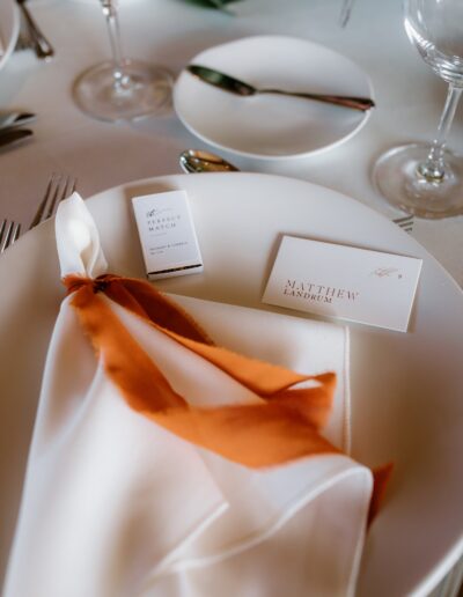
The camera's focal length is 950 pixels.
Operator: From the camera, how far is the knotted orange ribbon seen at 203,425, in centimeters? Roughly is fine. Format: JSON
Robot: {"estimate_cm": 48}
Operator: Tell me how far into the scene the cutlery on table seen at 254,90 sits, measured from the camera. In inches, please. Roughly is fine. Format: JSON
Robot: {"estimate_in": 28}
